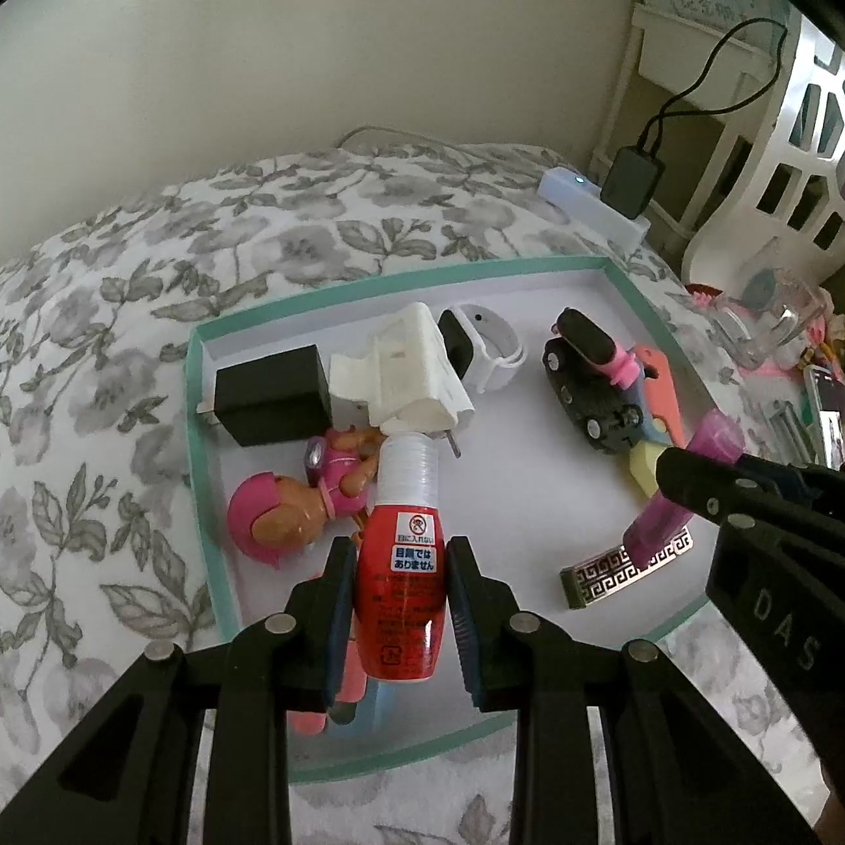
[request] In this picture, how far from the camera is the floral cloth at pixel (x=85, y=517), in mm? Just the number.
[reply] 180
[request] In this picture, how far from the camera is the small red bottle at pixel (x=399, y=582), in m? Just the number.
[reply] 0.105
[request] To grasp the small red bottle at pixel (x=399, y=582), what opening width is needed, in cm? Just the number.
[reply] 2.4
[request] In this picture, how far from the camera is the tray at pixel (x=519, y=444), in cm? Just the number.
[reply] 20.5
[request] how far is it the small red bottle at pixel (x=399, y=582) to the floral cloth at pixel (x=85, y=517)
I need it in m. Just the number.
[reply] 0.197
